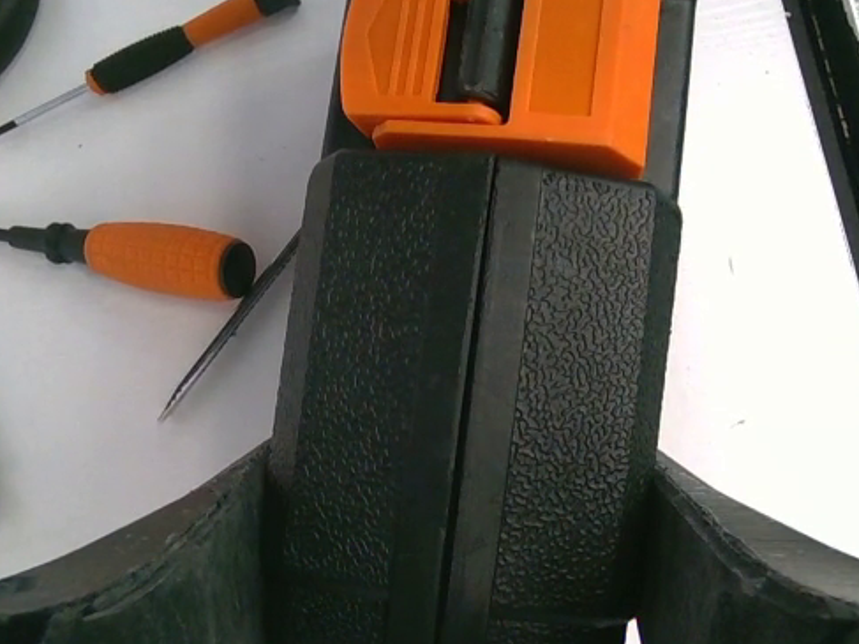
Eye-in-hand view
Moving the orange latch away from the photo's centre by pulling: which side is the puller on, right or left?
1: right 2: left
-> 1: right
Suppose a sheet of paper hides the photo's left half. Would most of the orange latch be hidden?
1: yes 2: no
-> 2: no
